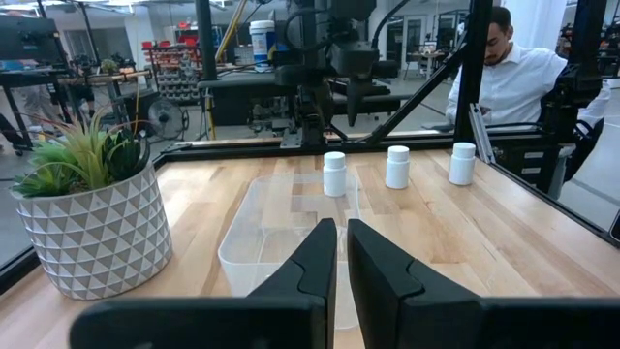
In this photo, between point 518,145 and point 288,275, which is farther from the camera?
point 518,145

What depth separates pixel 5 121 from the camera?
3263 mm

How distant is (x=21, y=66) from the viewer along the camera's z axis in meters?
3.206

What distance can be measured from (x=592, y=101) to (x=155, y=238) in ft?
3.169

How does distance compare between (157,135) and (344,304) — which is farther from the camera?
(157,135)

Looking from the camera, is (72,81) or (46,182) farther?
(72,81)

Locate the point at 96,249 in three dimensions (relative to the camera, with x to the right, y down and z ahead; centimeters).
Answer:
(-22.7, 7.5, 32.6)

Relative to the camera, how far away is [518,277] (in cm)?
35.9

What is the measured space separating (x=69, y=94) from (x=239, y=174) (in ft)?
12.411

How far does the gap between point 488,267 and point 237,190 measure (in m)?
0.427

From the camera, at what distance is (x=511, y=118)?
3.888ft

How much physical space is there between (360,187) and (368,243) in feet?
1.670

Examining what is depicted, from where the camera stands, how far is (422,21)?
3.942 metres

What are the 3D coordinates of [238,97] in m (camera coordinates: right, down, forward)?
(-0.250, -0.271, 1.058)

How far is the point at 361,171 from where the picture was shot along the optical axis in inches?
25.68

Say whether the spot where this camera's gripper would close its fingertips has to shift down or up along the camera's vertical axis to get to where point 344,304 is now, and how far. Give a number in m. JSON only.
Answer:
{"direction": "down", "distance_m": 0.106}

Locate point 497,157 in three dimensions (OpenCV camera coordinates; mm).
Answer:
(443, -48, 748)

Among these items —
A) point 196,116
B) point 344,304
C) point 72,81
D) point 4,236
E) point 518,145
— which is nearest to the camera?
point 344,304

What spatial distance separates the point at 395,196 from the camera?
1.802ft

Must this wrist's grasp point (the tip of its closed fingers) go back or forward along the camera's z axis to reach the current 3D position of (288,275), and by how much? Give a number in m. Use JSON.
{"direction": "back", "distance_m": 0.043}

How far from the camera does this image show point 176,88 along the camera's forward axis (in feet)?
13.502

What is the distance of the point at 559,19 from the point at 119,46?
15.672ft

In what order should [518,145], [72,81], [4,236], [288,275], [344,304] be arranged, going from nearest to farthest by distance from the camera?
[288,275] → [344,304] → [518,145] → [4,236] → [72,81]

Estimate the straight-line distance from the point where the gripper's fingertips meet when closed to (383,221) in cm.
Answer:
38.7

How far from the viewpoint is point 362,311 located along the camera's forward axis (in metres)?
0.083

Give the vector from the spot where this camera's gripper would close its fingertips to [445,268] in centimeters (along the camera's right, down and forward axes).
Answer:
(15.0, 9.0, 26.9)

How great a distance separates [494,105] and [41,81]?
13.587 feet
